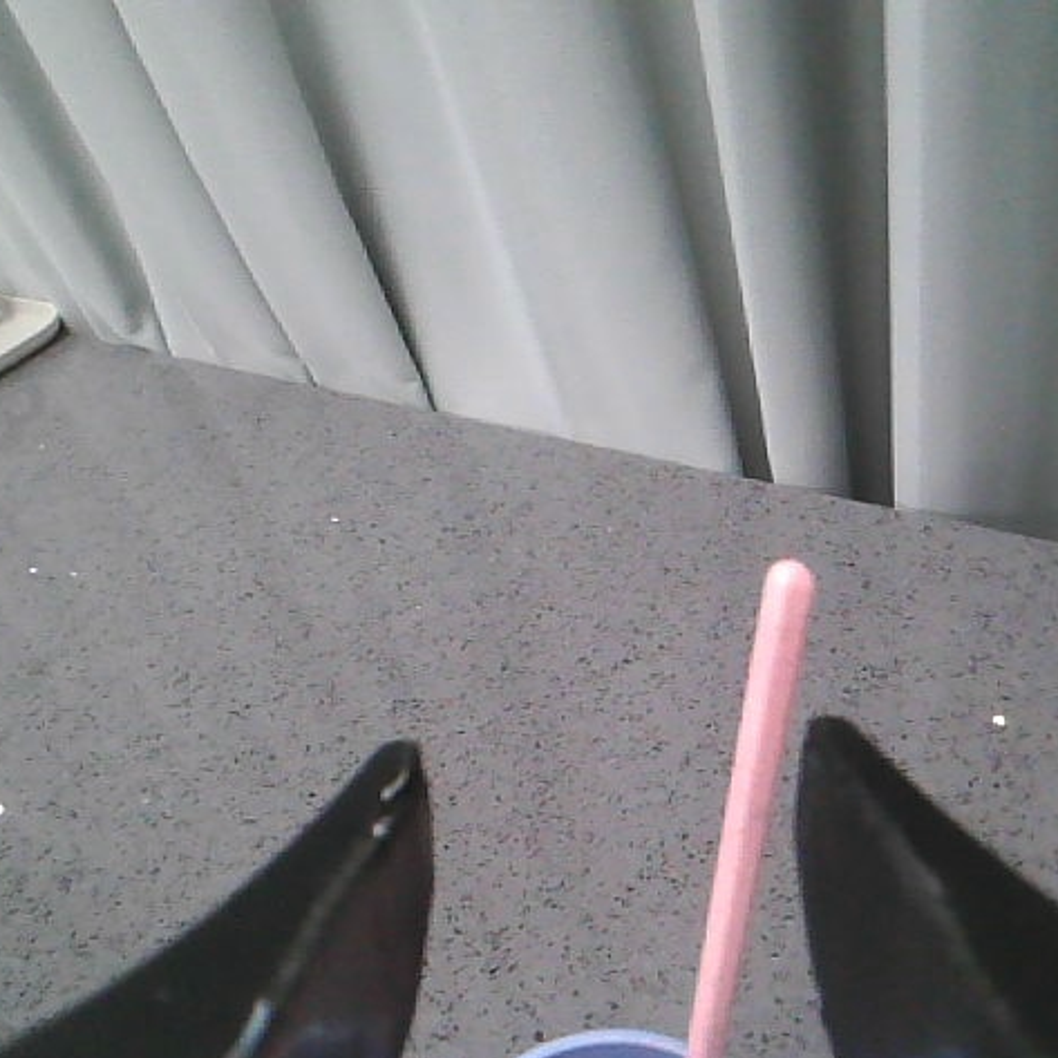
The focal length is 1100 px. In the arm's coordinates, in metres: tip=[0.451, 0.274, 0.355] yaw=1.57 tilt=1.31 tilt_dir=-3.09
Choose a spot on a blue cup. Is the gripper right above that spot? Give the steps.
Blue cup: pixel (634, 1041)
Going straight down, the gripper lands: below the image
Error right in the image ≈ -0.026 m
Error up in the image ≈ 0.047 m
Image right, in the arm's axes = (cos(yaw), sin(yaw)) = (cos(1.57), sin(1.57)) = (0.001, 1.000)
Image up, in the arm's axes = (-sin(yaw), cos(yaw)) = (-1.000, 0.001)
Move = error right · image right + error up · image up = -0.026 · (0.001, 1.000) + 0.047 · (-1.000, 0.001) = (-0.047, -0.026) m
New position = tip + move = (0.451, 0.274) + (-0.047, -0.026) = (0.404, 0.248) m
Length of the move = √((-0.047)² + (-0.026)²) = 0.054 m
Lined up (within 0.02 m)? 0.054 ≥ 0.02, so no
